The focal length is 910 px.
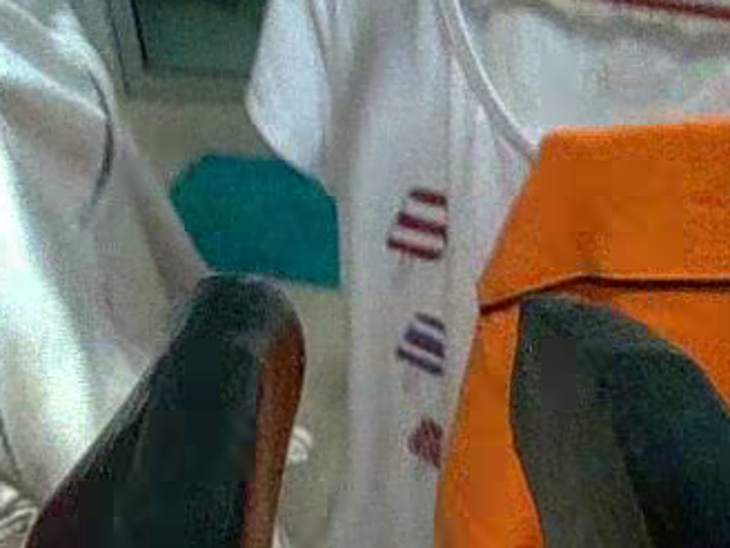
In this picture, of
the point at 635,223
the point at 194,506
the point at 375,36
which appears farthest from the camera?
the point at 375,36

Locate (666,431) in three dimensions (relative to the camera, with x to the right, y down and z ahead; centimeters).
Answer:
(2.3, 1.2, 7.1)

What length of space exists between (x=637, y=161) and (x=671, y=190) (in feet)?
0.046

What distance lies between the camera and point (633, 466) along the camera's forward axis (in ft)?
0.228

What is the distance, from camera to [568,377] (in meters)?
0.086

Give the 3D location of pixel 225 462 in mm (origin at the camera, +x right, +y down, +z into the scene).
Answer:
(-10, 14, 66)

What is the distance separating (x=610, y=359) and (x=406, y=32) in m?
0.402

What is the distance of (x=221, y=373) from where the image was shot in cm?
7.4

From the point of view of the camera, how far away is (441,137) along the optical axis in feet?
1.566

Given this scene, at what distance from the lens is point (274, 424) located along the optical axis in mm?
81

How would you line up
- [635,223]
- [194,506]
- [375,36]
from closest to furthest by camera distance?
[194,506] → [635,223] → [375,36]

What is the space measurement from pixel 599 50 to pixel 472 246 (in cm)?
13.6

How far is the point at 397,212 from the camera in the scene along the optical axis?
1.716 ft

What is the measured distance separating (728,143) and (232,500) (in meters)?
0.246

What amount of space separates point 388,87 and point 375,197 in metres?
0.069

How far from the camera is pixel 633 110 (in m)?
0.404

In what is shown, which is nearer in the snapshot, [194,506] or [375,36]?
[194,506]

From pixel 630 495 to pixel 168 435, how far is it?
1.37 inches

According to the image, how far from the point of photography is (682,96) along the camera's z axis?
394mm

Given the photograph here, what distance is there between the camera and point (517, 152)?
1.469 feet

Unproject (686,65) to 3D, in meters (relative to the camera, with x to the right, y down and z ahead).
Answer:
(0.136, -0.088, 0.384)
